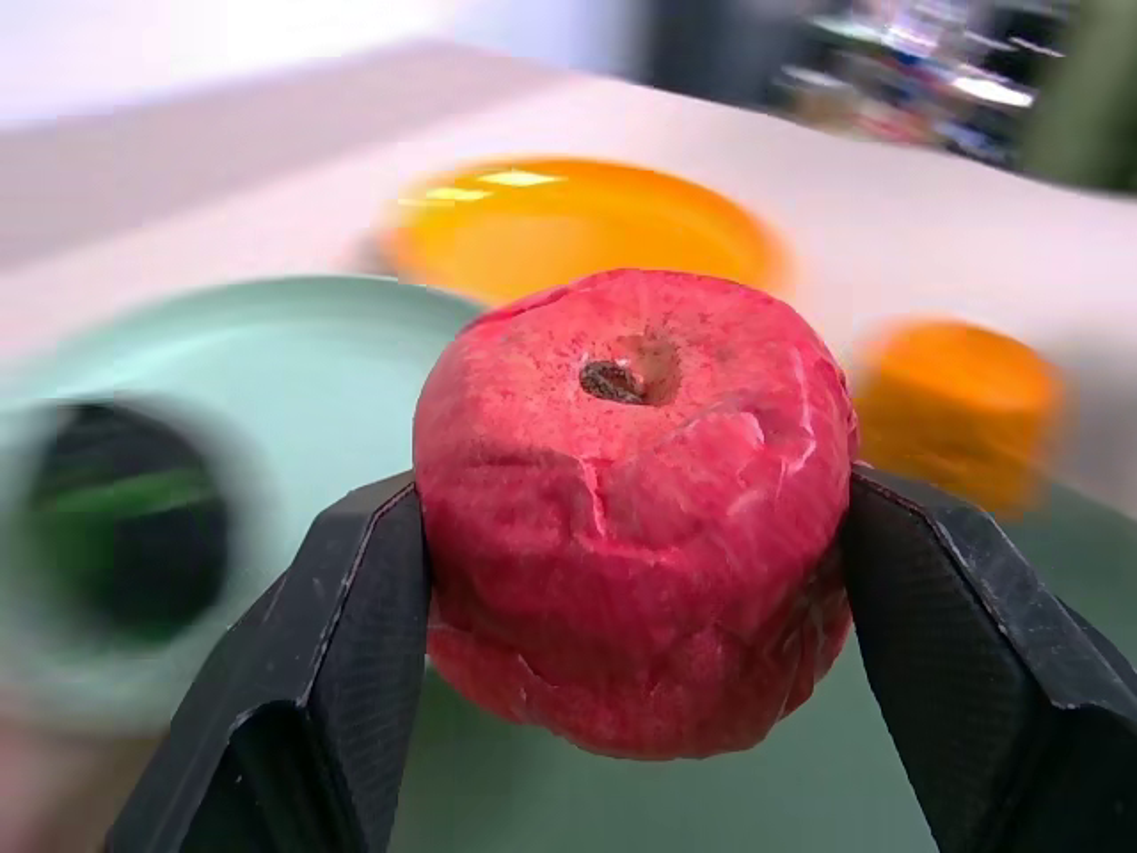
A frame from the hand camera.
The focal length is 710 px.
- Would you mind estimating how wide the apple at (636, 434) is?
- Edge to edge, the apple at (636, 434) spans 53 millimetres.
